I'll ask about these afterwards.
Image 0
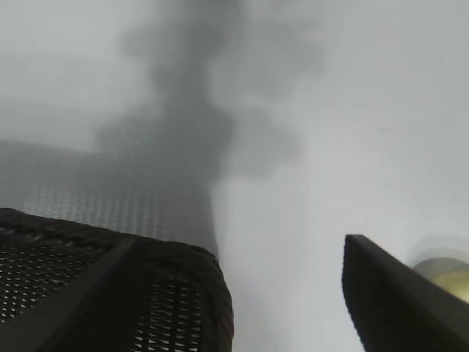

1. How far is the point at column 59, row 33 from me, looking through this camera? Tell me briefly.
Its depth is about 416 mm.
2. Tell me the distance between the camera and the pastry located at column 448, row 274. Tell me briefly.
307 mm.
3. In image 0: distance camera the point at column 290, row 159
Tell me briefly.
I'd estimate 350 mm.
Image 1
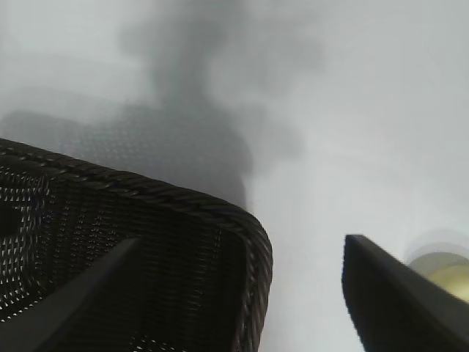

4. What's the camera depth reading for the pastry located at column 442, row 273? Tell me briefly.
Roughly 309 mm.
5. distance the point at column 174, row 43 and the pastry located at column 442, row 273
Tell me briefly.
My estimate is 326 mm.
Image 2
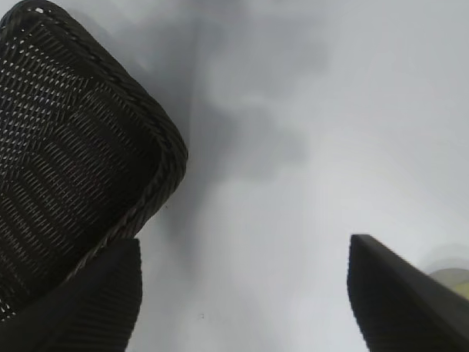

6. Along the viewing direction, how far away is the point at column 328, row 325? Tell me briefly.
Close to 333 mm.
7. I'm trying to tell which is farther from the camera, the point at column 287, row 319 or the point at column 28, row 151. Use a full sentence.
The point at column 28, row 151 is the more distant one.
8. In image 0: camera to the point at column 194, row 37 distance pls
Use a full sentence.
The camera is 387 mm from the point at column 194, row 37.
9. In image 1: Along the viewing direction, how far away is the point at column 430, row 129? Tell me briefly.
The point at column 430, row 129 sits about 325 mm away.
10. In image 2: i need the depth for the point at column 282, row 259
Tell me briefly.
Roughly 346 mm.
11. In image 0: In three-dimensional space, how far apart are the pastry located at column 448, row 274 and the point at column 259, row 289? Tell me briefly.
Estimated: 157 mm.
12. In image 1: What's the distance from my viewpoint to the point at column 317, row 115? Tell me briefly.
Maybe 349 mm.
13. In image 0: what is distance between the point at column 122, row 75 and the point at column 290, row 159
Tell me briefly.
Looks like 199 mm.
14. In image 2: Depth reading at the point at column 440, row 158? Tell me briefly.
It's roughly 324 mm from the lens.
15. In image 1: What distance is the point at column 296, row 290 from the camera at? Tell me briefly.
About 338 mm.
